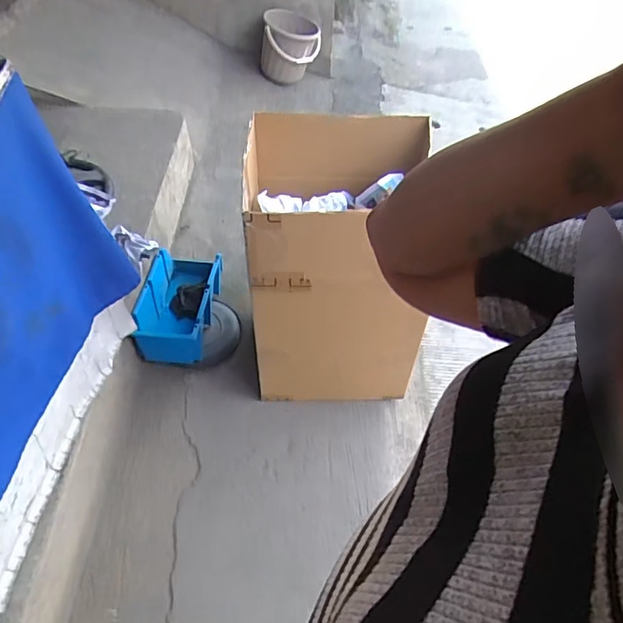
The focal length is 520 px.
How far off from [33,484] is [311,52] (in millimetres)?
2328

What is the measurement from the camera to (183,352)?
168.0cm

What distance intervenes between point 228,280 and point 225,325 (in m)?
0.263

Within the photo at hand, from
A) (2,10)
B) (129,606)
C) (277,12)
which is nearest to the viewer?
(129,606)

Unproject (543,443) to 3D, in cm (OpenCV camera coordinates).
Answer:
(10.1, 5.8, 22.5)

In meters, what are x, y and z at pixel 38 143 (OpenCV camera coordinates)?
(-0.524, -0.324, 0.993)

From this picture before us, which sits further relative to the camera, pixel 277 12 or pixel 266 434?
pixel 277 12

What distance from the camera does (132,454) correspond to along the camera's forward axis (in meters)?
1.476

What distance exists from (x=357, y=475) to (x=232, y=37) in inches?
82.74

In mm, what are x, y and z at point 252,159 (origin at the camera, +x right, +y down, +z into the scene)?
(-143, -366, 1245)

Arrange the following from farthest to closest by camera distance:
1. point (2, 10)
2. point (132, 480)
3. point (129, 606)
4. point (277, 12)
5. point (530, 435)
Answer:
1. point (277, 12)
2. point (2, 10)
3. point (132, 480)
4. point (129, 606)
5. point (530, 435)

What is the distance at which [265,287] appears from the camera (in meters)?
1.201

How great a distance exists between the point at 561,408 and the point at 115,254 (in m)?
1.130

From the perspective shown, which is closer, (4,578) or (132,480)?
(4,578)

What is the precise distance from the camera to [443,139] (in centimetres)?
260.4

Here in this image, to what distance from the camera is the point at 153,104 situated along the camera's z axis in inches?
88.26

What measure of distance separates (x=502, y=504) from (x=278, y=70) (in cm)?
280.0

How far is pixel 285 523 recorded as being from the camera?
4.350 ft

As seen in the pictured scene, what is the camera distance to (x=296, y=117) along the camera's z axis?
121.7 cm

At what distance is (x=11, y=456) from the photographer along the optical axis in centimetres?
94.1

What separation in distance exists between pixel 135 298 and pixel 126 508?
595 millimetres

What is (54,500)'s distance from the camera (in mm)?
1161

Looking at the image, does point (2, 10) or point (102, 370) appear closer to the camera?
point (102, 370)
